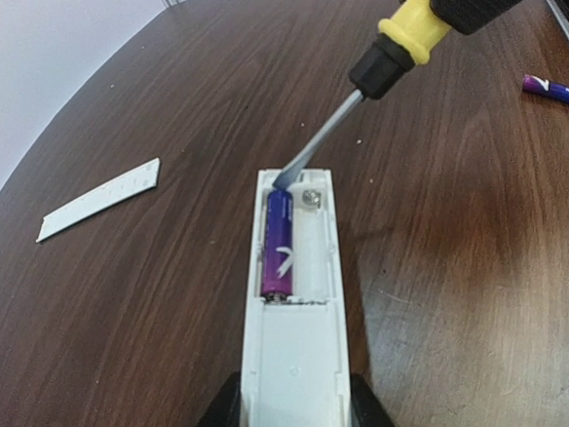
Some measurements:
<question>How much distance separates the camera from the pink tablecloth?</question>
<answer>The camera can't see the pink tablecloth from here.</answer>
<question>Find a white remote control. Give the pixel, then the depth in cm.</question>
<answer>(293, 316), 9.1 cm</answer>
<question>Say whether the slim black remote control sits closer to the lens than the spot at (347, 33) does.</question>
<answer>There isn't a slim black remote control in this view.</answer>
